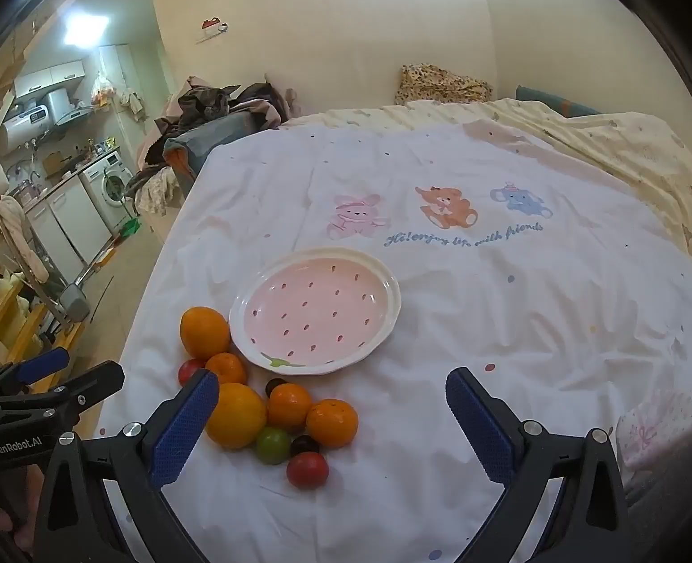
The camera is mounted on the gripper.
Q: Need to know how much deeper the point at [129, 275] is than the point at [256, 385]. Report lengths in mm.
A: 1163 mm
